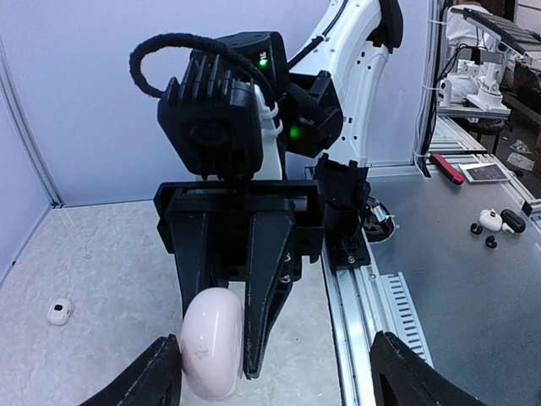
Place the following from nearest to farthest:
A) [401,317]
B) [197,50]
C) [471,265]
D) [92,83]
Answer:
1. [197,50]
2. [401,317]
3. [471,265]
4. [92,83]

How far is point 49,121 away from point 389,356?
0.849 meters

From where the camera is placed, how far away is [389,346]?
0.262 ft

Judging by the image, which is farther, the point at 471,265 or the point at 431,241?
the point at 431,241

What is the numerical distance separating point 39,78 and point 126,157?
321 millimetres

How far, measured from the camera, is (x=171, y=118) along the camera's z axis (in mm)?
98

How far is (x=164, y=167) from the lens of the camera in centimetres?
70.6

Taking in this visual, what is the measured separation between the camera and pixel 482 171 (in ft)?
2.122

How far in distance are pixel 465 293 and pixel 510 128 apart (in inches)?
142.38

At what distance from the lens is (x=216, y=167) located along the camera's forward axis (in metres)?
0.129

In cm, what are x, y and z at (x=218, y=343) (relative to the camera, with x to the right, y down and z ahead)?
(-1.9, 5.2, 10.1)

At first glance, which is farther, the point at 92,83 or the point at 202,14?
the point at 92,83

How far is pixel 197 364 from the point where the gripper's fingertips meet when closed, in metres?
0.029

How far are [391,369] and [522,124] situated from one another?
4391 mm

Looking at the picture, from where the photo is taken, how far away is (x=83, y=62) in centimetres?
52.8

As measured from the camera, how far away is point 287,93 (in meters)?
0.227

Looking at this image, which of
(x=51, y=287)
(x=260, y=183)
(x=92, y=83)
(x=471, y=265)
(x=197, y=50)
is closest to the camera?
(x=197, y=50)

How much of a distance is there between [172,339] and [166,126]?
0.075m

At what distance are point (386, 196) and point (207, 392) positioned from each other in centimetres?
58.6

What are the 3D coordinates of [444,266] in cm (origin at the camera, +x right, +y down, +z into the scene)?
(29.7, 10.9, 44.8)

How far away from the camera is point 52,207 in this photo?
2.381 feet

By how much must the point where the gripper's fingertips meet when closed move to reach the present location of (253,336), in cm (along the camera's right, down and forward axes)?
(-0.9, 0.8, 2.8)

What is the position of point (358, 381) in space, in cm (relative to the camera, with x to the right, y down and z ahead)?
(11.2, 22.8, 32.7)

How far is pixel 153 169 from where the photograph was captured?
0.710 meters

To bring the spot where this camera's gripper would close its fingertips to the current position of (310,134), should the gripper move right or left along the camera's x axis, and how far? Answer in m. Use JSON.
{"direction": "right", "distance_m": 0.033}

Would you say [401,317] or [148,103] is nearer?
[401,317]

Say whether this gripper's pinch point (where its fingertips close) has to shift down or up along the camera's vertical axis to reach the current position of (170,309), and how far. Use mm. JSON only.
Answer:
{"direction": "down", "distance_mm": 117}
